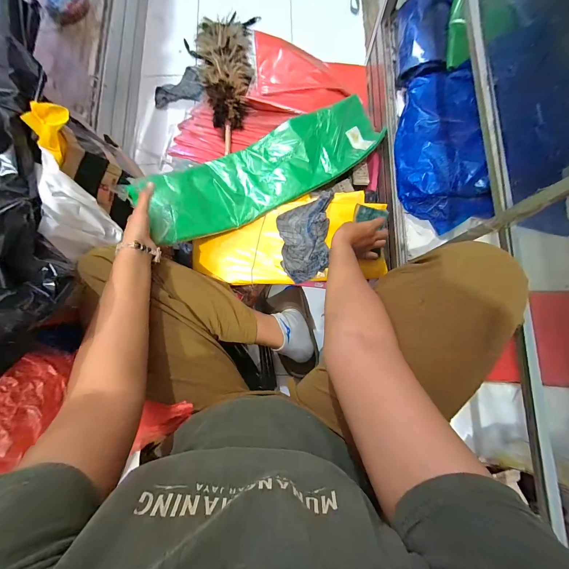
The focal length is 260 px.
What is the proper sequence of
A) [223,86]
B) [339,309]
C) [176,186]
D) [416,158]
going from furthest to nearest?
[223,86] > [416,158] > [176,186] > [339,309]

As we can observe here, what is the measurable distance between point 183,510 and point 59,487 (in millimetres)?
89

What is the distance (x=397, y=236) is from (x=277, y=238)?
0.267 m

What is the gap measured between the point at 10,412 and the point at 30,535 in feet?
0.714

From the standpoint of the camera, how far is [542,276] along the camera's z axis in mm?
561

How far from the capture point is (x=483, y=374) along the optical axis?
30.3 centimetres

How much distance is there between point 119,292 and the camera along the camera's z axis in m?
0.357

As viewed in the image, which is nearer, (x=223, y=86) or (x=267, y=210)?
(x=267, y=210)

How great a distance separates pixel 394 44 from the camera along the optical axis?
2.050ft

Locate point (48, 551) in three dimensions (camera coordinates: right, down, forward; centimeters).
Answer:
(-13.7, 15.4, 15.1)

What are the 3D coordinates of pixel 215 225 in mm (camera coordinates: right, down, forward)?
(-140, -119, 531)

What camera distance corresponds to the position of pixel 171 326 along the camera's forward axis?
428 millimetres

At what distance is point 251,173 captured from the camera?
58.1 cm

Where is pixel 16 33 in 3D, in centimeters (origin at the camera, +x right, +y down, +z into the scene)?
(-39.2, -36.7, 38.3)

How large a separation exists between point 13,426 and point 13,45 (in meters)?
0.519

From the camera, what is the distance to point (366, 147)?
0.625 meters

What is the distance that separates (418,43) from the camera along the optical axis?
576mm

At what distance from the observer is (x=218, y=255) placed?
0.567m

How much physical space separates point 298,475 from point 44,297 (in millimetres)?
321

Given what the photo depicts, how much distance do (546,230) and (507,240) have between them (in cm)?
39.2

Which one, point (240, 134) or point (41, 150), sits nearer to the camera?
point (41, 150)

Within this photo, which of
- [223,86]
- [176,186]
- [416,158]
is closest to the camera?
[176,186]

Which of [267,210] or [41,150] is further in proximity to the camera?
[267,210]
